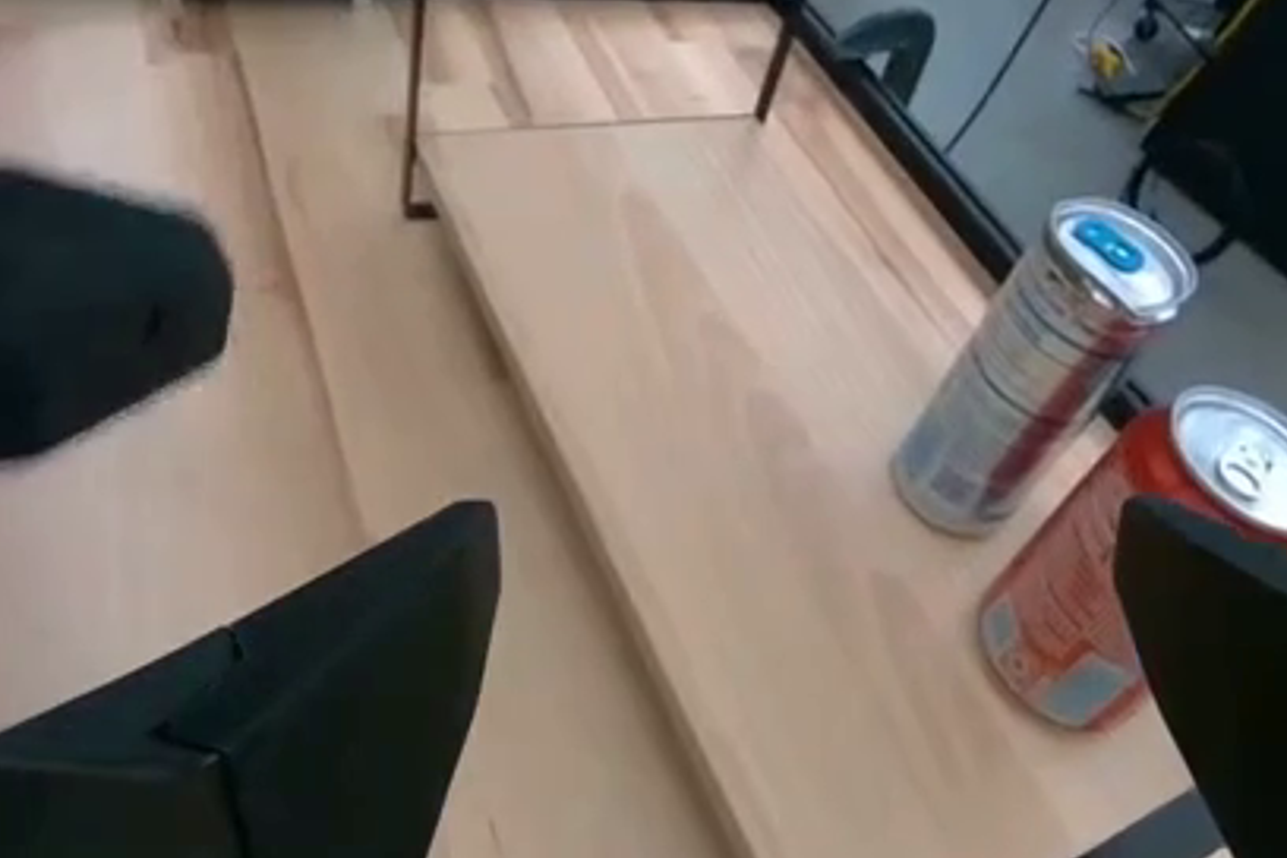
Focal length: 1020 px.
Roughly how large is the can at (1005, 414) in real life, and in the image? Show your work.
Physical span ≈ 14.1 cm
Edges: (928, 523), (1147, 217)
Span in the image = √((1147 - 928)² + (523 - 217)²) = 376 px
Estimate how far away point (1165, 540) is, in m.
0.10
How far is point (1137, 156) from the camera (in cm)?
265.2
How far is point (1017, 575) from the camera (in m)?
0.35
